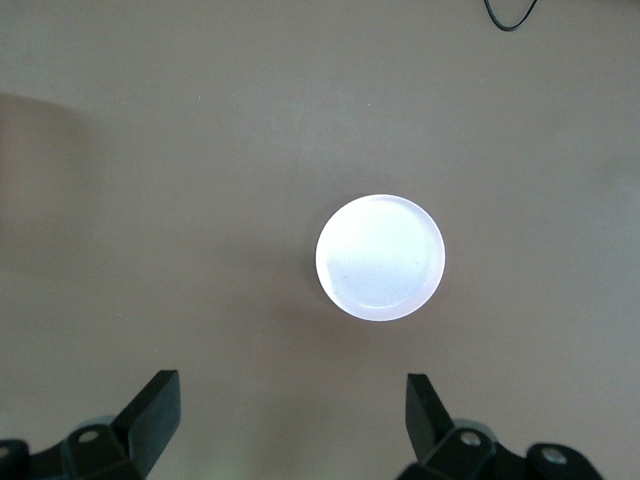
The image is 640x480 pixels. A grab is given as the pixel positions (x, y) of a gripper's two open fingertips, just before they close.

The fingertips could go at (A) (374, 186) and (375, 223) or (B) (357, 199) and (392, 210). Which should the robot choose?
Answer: A

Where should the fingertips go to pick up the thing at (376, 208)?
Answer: [[416, 233], [439, 219]]

